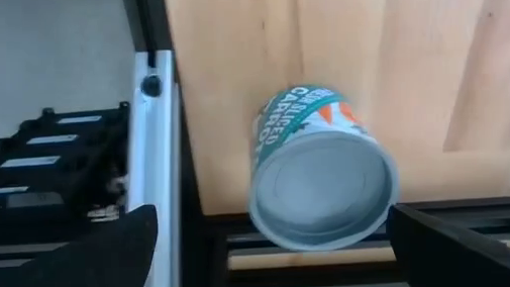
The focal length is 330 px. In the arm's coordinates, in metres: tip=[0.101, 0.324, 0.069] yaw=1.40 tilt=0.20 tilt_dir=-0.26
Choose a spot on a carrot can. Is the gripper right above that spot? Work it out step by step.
Carrot can: at (323, 182)
Going straight down, the gripper lands at: (273, 161)
Error right in the picture ≈ 0.022 m
Error up in the picture ≈ -0.011 m
Picture right, in the arm's axes = (cos(yaw), sin(yaw)) = (cos(1.40), sin(1.40)) = (0.170, 0.985)
Picture up, in the arm's axes = (-sin(yaw), cos(yaw)) = (-0.985, 0.170)
Move = error right · picture right + error up · picture up = 0.022 · (0.170, 0.985) + (-0.011) · (-0.985, 0.170) = (0.015, 0.020) m
Goal = tip + move = (0.101, 0.324) + (0.015, 0.020) = (0.116, 0.344) m
Length of the move = √(0.015² + 0.020²) = 0.025 m
Lined up (within 0.02 m)? 0.025 ≥ 0.02, so no
